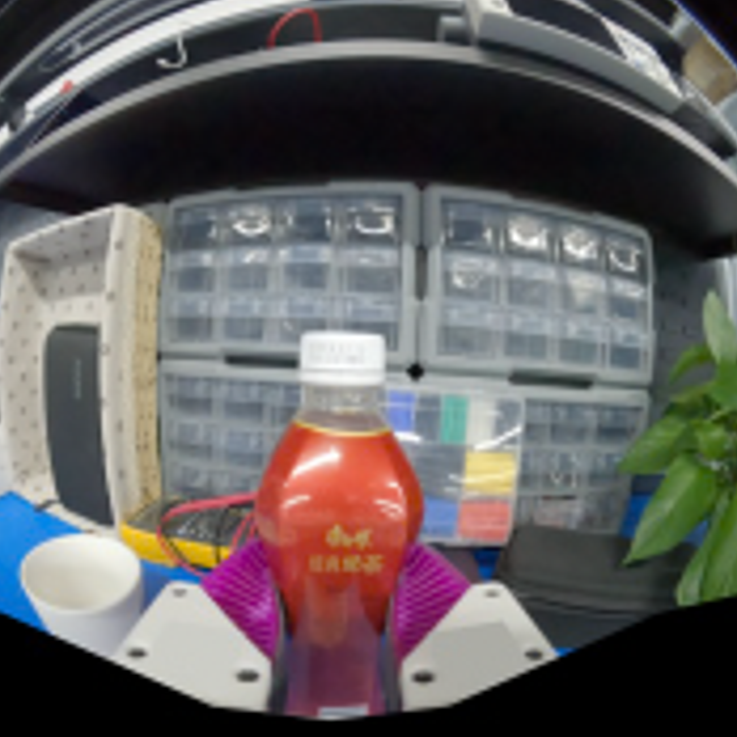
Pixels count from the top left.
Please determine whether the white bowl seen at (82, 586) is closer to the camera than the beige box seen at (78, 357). Yep.
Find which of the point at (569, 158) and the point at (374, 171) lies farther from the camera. The point at (374, 171).
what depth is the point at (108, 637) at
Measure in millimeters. 119 millimeters.
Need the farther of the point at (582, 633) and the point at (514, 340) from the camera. The point at (514, 340).
